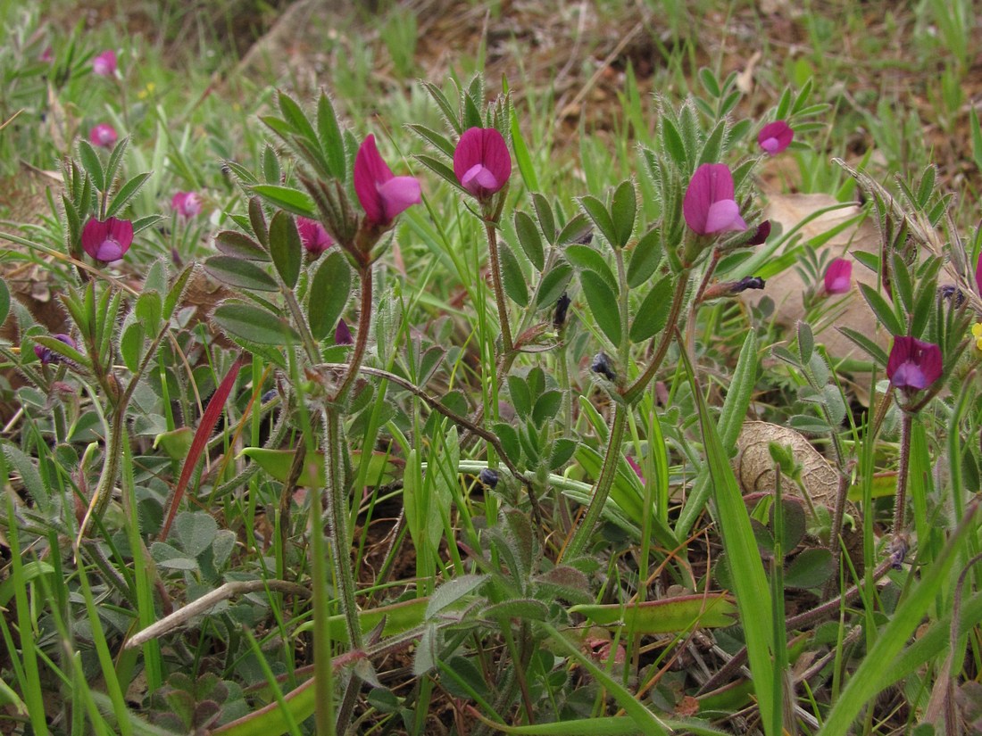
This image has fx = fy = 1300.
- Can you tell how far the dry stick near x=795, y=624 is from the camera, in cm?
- The depth is 25 centimetres.
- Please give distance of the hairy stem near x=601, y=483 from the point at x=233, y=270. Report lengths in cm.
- It's about 8 centimetres.
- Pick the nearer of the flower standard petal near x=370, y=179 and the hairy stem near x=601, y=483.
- Going with the flower standard petal.
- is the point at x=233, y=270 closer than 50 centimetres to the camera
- yes
